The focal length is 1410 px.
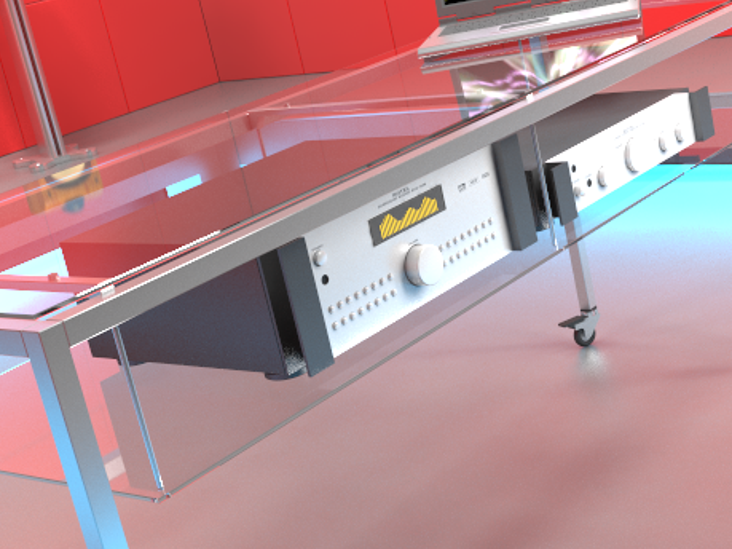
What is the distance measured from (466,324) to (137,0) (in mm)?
3085

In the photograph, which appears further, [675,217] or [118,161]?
[675,217]

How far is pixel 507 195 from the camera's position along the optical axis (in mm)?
1738

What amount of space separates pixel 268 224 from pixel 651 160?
803 mm

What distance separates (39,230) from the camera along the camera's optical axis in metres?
1.53

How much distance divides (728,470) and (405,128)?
859 mm

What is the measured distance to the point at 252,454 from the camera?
266 cm

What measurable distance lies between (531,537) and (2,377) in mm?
801

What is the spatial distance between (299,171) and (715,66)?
2722 millimetres

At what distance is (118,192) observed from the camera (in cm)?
165

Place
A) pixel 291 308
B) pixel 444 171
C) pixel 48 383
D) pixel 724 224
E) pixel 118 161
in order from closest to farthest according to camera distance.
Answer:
1. pixel 48 383
2. pixel 291 308
3. pixel 444 171
4. pixel 118 161
5. pixel 724 224

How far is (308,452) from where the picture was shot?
2.60 metres

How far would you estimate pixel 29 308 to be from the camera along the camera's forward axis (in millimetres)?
1221

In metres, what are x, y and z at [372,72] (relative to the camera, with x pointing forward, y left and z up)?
(2.15, -0.01, 0.31)

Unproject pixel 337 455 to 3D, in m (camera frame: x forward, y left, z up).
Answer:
(2.56, 0.05, -0.32)

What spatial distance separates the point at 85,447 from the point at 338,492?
3.95 feet

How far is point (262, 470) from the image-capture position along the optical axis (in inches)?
101

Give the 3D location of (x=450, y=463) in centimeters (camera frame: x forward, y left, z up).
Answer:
(241, -14, -32)

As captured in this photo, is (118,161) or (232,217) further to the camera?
(118,161)

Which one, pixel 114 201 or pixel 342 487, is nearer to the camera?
pixel 114 201

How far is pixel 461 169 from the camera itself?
1684 millimetres

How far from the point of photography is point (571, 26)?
2079 mm

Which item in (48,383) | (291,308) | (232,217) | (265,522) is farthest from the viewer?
(265,522)
